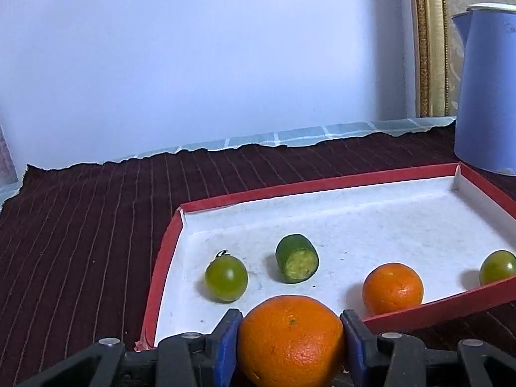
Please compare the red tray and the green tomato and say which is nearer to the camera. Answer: the red tray
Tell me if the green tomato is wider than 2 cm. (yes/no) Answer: yes
